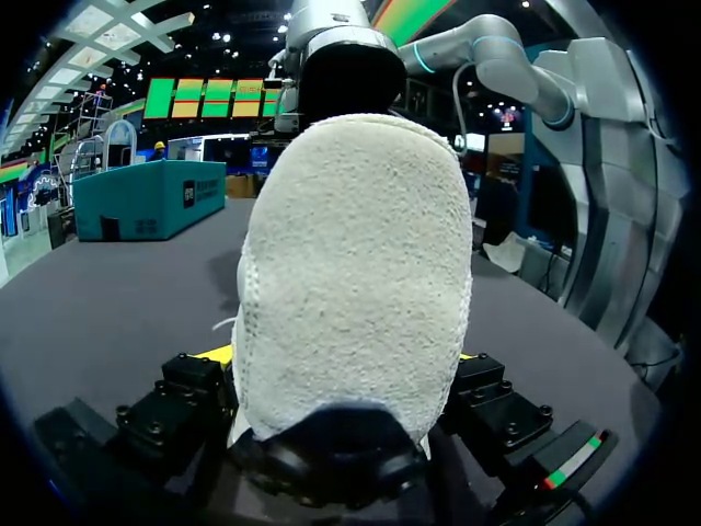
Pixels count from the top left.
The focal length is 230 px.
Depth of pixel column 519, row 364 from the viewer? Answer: 0.135 m
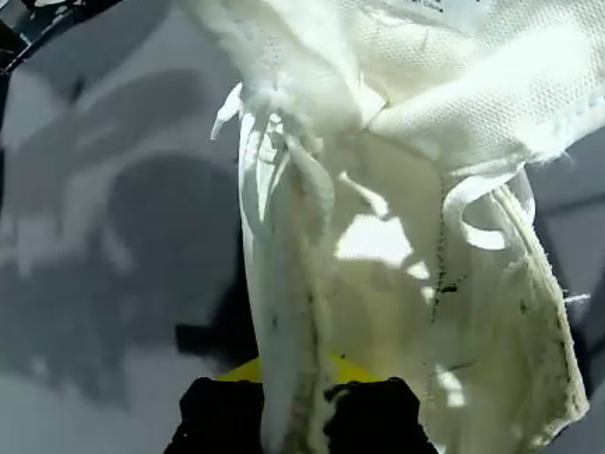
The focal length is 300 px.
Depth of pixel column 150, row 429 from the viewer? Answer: 0.134 m
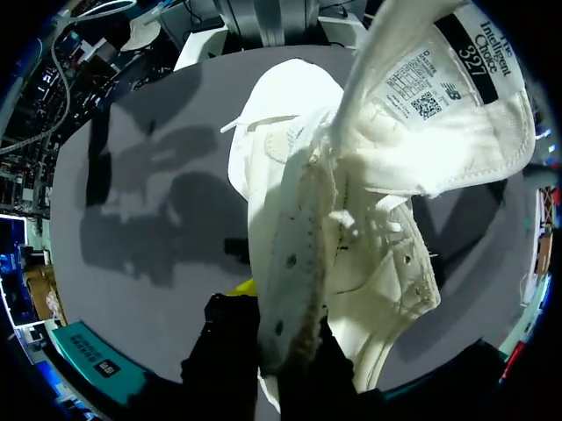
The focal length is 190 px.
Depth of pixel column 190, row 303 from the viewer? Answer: 0.208 m
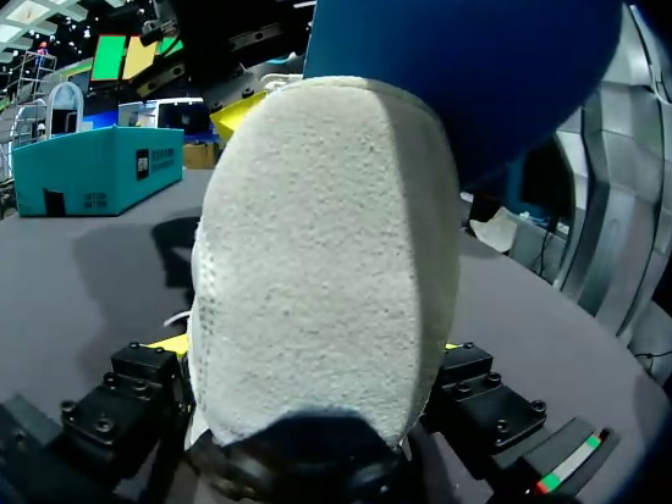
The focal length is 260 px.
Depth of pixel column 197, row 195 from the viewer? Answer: 0.456 m
